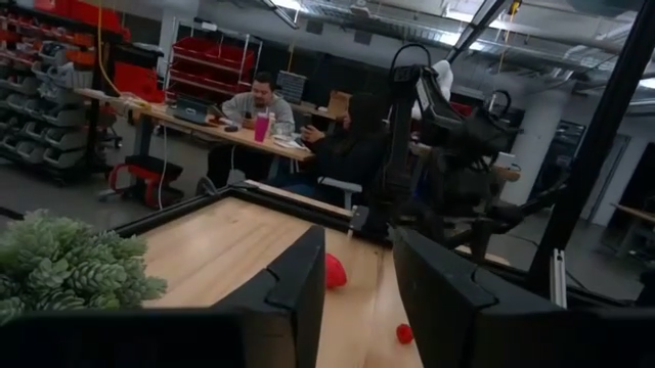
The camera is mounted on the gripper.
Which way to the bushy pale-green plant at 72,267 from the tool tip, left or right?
left
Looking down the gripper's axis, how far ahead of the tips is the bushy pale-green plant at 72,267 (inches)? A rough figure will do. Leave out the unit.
4
